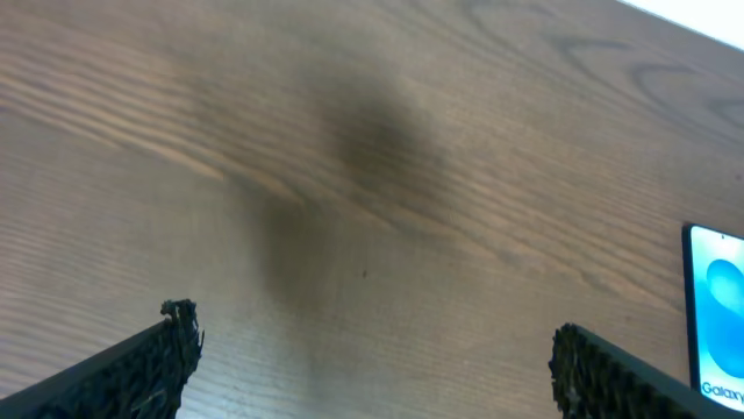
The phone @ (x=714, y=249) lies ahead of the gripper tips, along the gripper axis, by 231 millimeters.
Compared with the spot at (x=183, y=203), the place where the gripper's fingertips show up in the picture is lower.
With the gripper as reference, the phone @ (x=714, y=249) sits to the right.
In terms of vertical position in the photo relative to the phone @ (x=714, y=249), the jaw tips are further down.
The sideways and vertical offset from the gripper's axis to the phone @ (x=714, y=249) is 321 millimeters to the right and 117 millimeters down.
